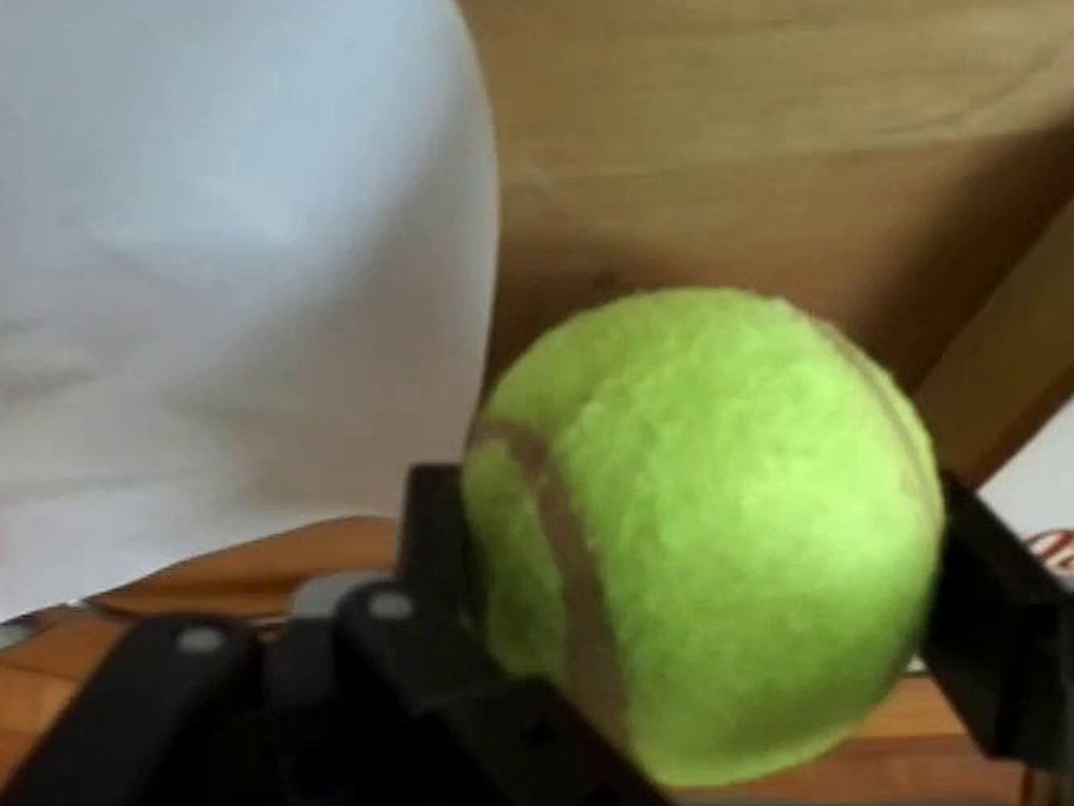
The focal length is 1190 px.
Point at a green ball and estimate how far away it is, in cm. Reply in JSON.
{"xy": [703, 508], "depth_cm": 12.9}
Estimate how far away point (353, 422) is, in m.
0.204
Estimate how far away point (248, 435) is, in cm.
20.7
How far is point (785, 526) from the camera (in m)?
0.129
